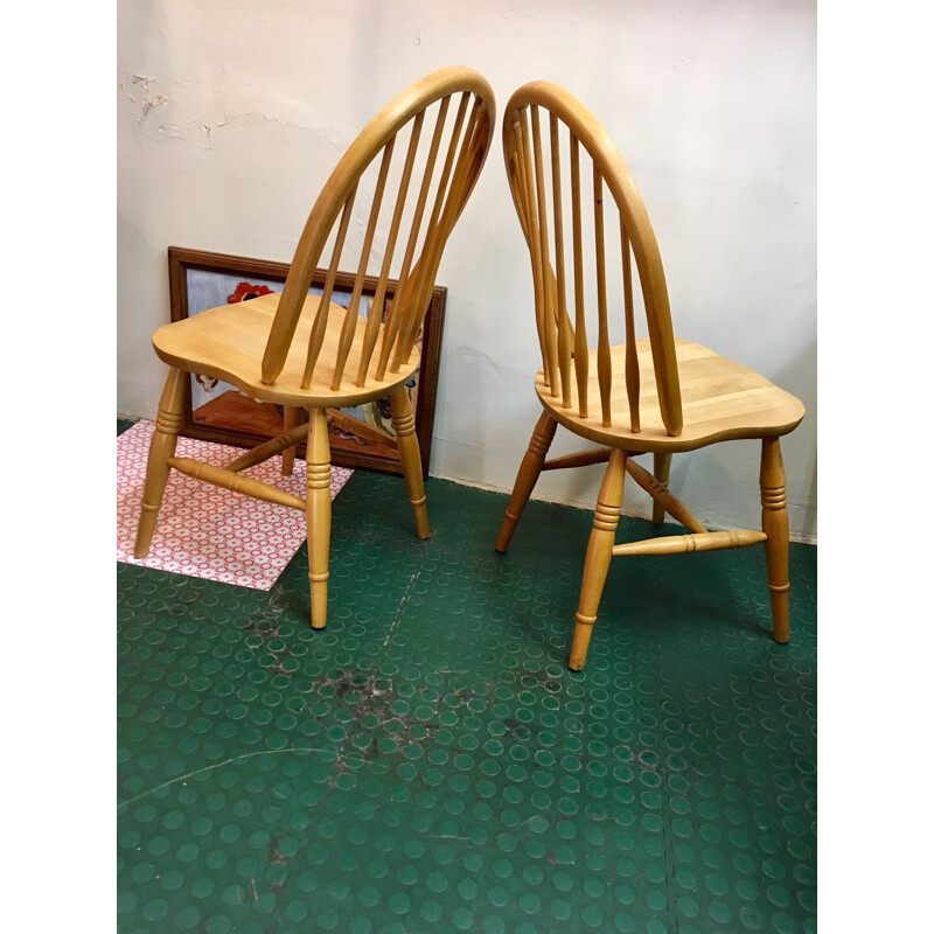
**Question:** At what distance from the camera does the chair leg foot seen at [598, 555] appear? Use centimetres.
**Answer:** 213.9 centimetres

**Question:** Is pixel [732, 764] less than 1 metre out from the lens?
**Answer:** no

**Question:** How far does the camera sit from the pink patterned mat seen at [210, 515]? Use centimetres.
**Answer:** 251.9 centimetres

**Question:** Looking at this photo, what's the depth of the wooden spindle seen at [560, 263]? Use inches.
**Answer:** 77.9 inches

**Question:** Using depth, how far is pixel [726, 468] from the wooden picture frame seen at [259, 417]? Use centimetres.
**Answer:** 101.8 centimetres

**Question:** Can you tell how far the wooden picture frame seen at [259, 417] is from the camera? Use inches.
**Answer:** 110.7 inches

